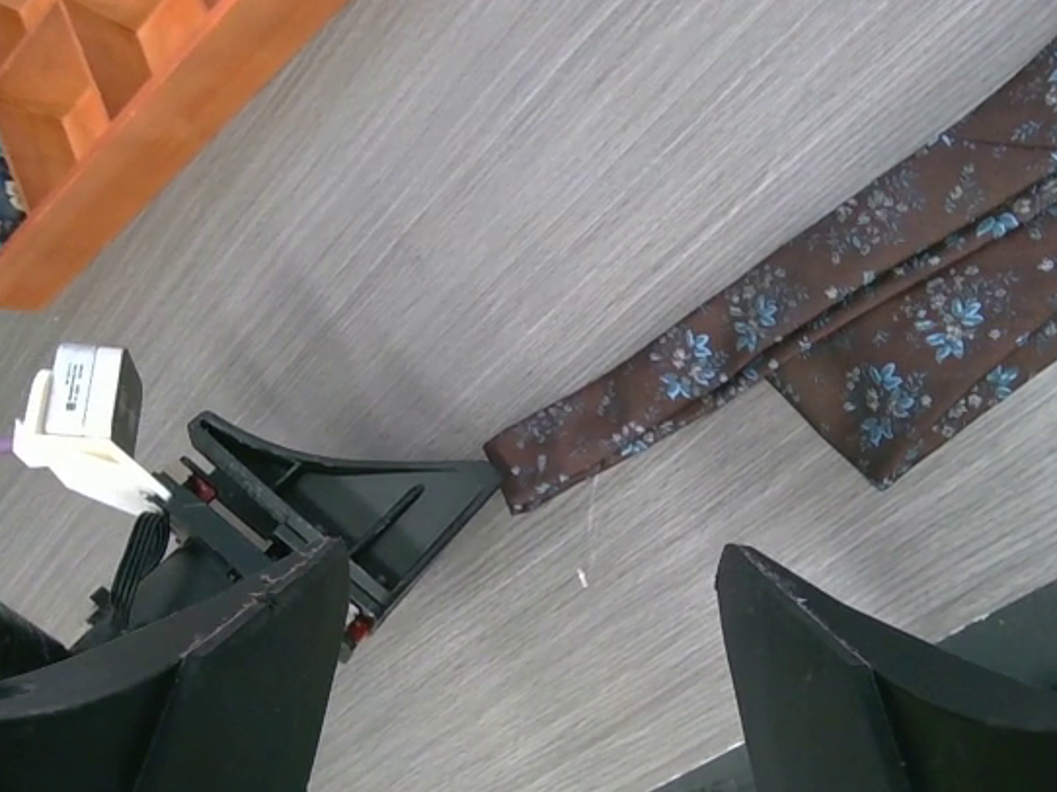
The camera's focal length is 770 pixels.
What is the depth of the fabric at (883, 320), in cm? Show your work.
True size ≈ 8.9 cm
Endpoints: (816, 226), (961, 427)
Size in pixels = sqrt((961 - 816)^2 + (427 - 226)^2) = 248 px
Depth = focal length * true size / size in pixels = 770 * 8.9 / 248 = 27.6 cm
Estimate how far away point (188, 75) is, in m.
0.377
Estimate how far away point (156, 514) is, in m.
0.283
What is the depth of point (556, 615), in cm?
35.6
